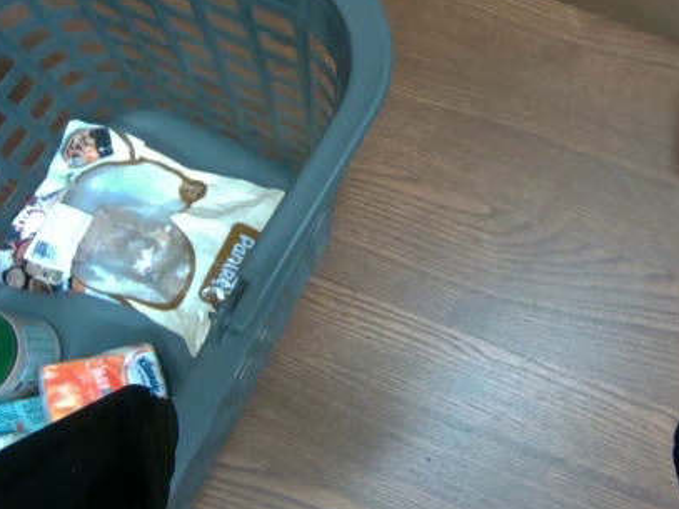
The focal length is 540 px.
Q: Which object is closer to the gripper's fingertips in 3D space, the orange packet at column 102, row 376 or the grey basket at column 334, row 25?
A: the grey basket
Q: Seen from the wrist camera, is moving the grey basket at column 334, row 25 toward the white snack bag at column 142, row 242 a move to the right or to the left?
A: left
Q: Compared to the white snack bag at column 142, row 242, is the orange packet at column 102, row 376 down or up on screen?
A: down
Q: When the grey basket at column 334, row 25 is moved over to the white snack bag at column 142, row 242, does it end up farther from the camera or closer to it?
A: farther
